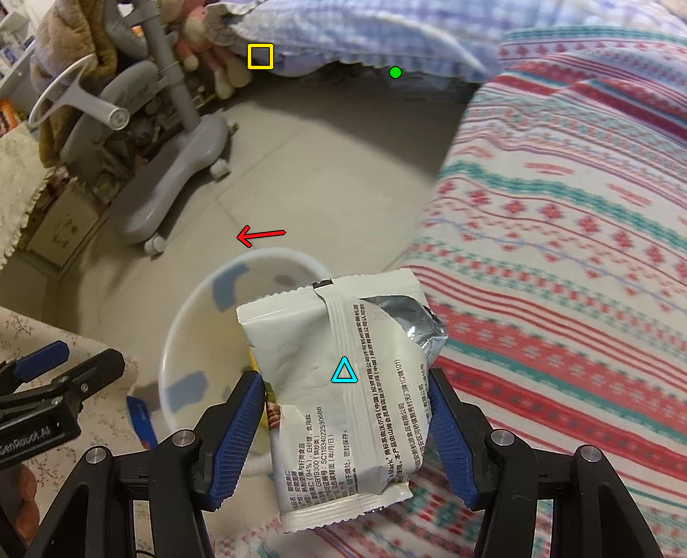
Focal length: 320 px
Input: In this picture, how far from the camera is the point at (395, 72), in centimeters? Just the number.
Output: 73.3
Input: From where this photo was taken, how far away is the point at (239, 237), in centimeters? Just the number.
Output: 74.9
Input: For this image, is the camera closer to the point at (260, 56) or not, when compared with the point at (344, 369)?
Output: no
